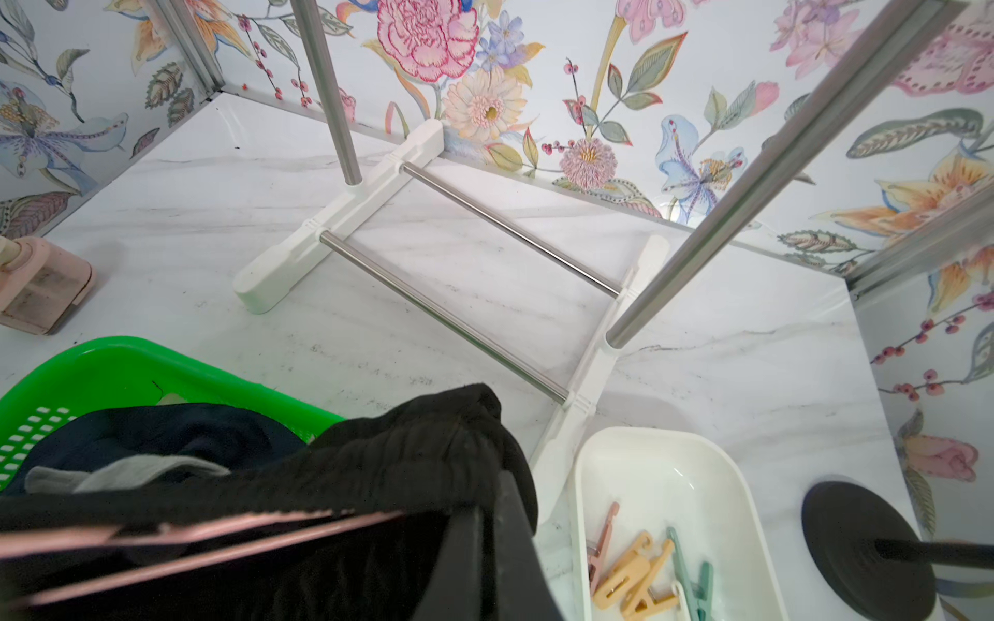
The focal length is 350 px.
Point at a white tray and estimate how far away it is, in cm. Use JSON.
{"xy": [674, 482], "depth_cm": 36.9}
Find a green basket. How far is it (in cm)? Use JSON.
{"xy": [115, 371], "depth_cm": 31.4}
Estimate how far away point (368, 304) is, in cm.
44.8
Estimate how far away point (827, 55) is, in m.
0.393
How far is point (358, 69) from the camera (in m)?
0.574
